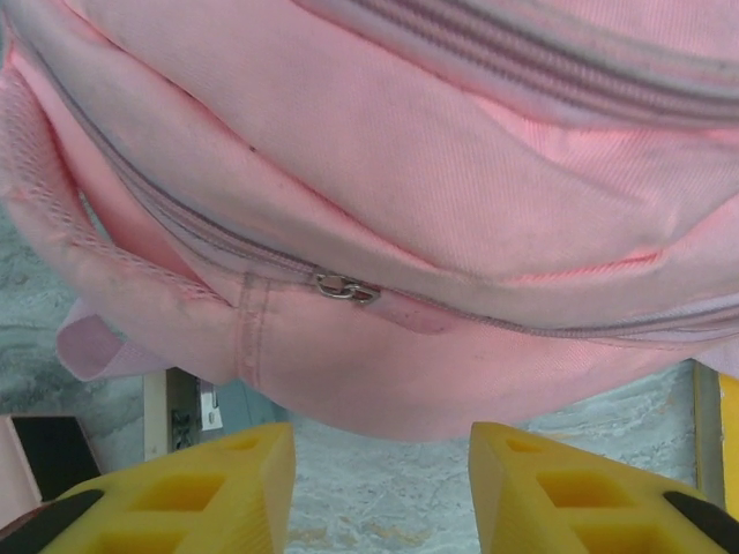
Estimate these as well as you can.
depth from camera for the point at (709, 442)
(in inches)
9.0 in
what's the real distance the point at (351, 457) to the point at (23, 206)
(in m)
0.187 m
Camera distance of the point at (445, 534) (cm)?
23.1 cm
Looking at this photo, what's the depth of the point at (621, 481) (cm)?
6.6 cm
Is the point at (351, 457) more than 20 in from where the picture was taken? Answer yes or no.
no
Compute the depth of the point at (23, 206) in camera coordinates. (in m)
0.134 m
